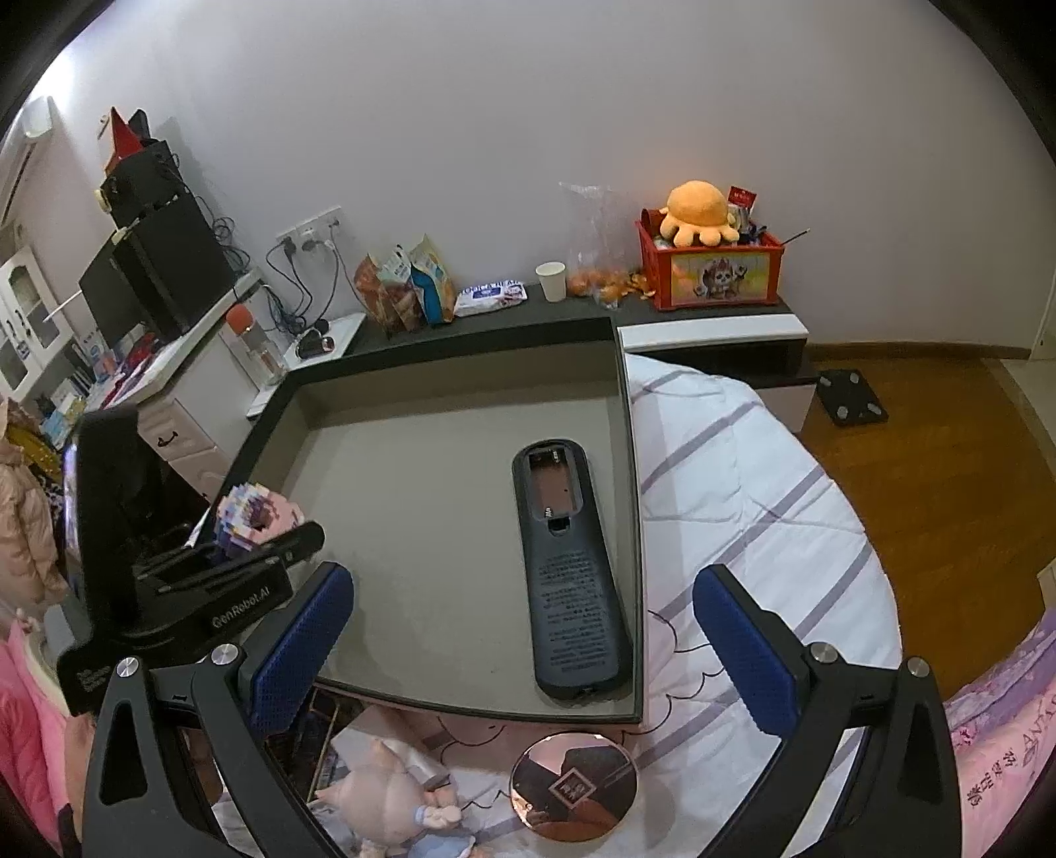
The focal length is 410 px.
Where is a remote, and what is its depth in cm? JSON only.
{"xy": [567, 574], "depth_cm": 19.6}
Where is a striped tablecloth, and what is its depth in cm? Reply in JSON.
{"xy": [746, 476], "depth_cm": 21.9}
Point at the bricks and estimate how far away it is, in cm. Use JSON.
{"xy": [254, 511], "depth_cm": 20.2}
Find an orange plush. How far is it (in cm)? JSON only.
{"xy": [699, 211], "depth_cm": 72.3}
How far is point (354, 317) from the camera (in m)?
1.16
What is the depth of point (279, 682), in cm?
6.5
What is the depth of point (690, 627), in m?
0.18
